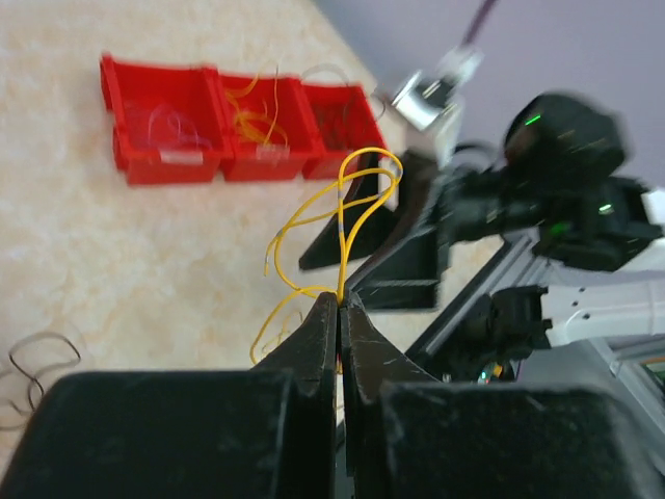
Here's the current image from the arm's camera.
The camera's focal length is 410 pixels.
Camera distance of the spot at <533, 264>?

31.4 in.

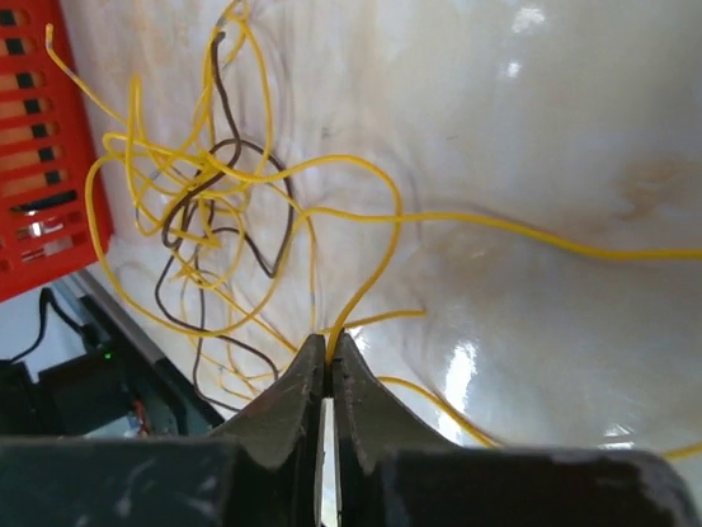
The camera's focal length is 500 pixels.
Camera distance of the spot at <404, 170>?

5.5 in.

